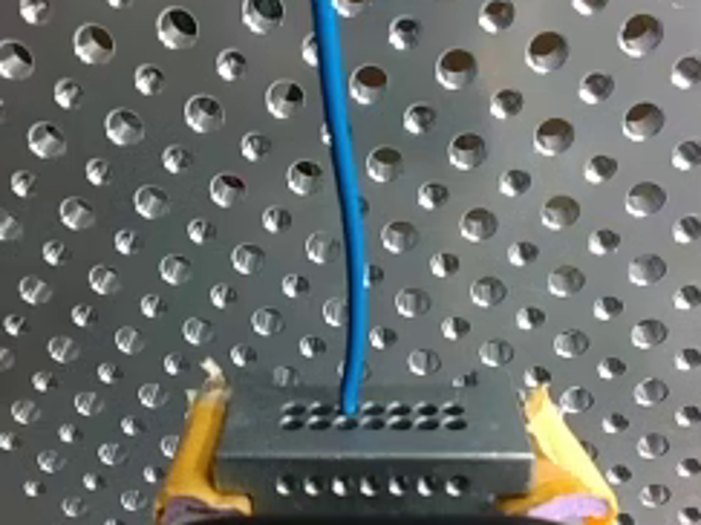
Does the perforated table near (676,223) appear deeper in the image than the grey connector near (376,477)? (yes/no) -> Yes
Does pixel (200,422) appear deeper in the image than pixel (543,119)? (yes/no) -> No
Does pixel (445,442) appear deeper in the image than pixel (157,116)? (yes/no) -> No
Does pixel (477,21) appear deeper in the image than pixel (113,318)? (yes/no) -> No
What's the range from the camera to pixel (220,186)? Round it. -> 22 cm
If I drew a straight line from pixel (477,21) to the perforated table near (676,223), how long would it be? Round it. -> 7 cm
